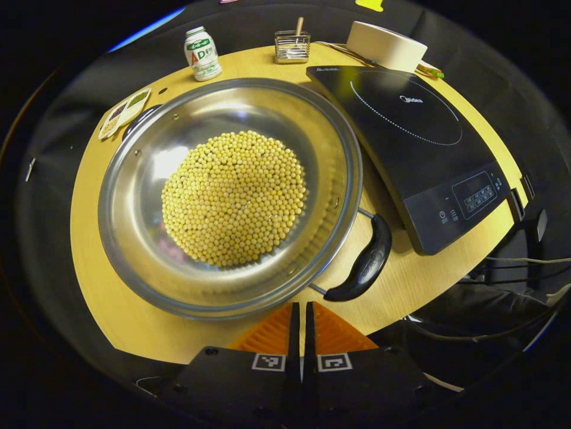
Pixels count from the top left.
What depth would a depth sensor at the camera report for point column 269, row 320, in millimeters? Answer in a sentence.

The estimated depth of point column 269, row 320 from the camera is 108 mm.

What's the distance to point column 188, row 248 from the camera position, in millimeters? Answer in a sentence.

Point column 188, row 248 lies at roughly 178 mm from the camera.

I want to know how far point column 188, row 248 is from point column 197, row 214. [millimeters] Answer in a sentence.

The segment joining point column 188, row 248 and point column 197, row 214 has a length of 41 mm.

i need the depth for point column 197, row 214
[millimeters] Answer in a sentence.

Point column 197, row 214 lies at roughly 187 mm from the camera.

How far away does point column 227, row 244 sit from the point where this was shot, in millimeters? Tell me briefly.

Point column 227, row 244 sits 179 mm from the camera.

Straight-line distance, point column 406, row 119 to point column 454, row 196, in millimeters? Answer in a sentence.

The Euclidean distance from point column 406, row 119 to point column 454, row 196 measures 130 mm.

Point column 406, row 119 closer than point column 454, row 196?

no

